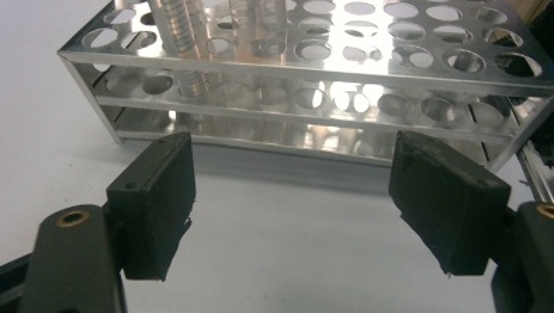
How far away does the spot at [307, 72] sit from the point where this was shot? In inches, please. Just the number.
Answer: 5.6
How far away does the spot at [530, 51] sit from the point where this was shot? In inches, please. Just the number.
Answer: 5.9
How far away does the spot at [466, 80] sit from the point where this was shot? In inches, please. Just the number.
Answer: 5.3
